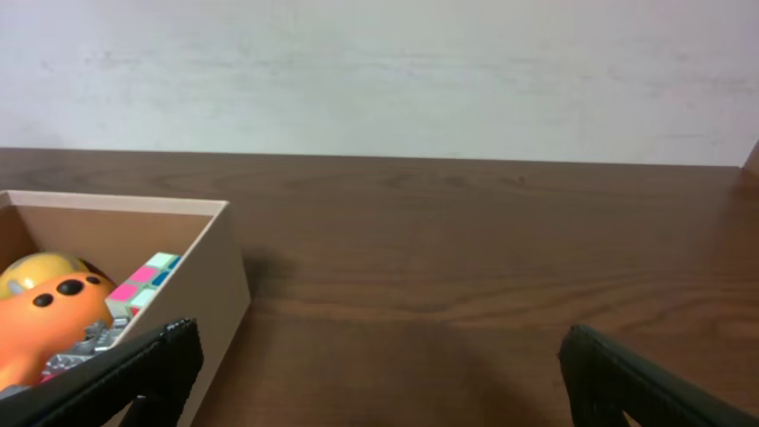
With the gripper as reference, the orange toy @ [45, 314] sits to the left.
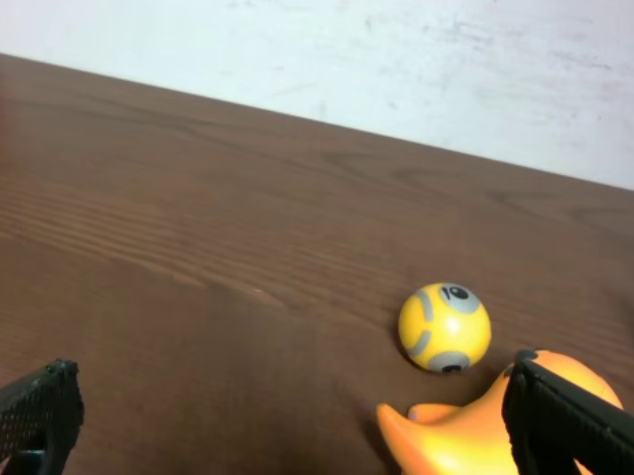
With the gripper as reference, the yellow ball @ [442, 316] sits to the right.
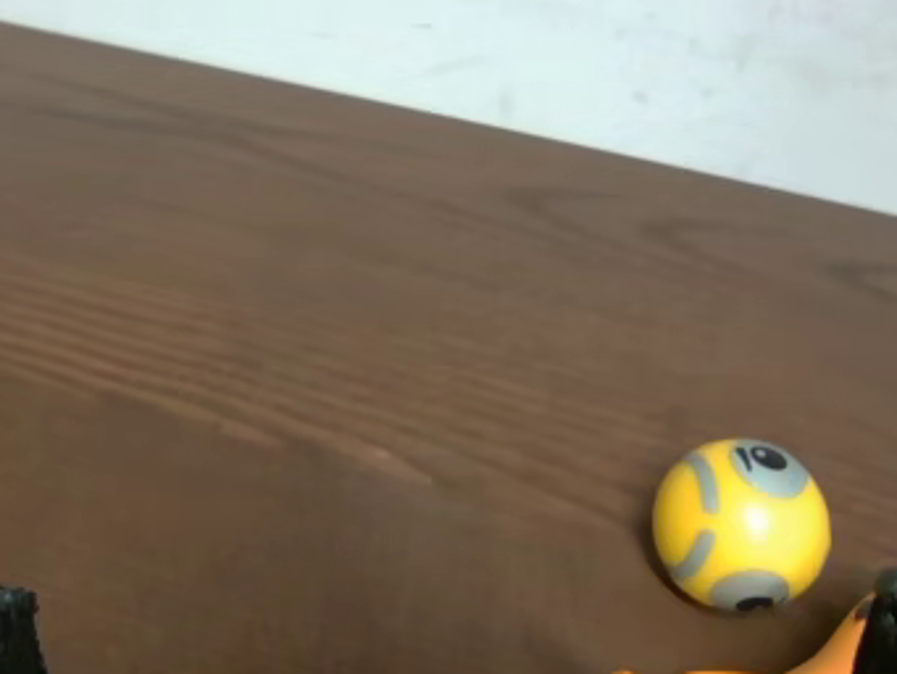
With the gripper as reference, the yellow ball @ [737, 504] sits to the right.
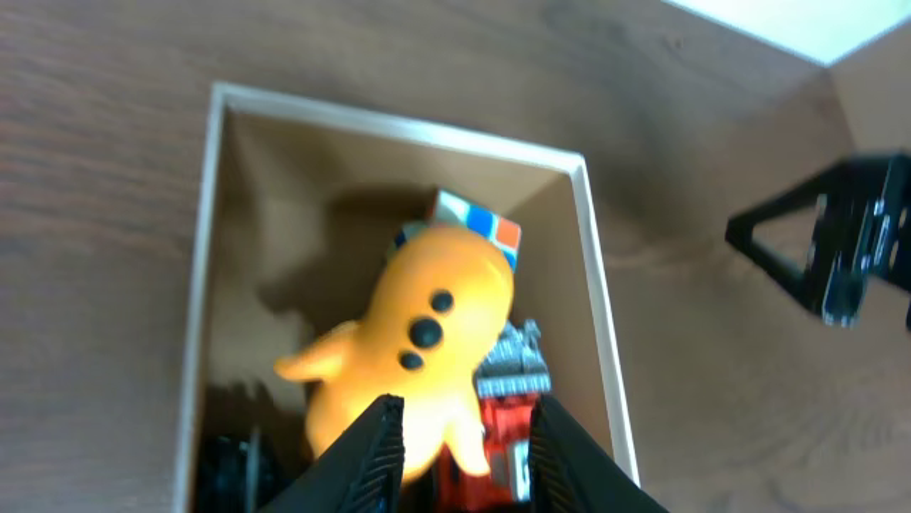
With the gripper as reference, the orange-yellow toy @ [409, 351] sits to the left.
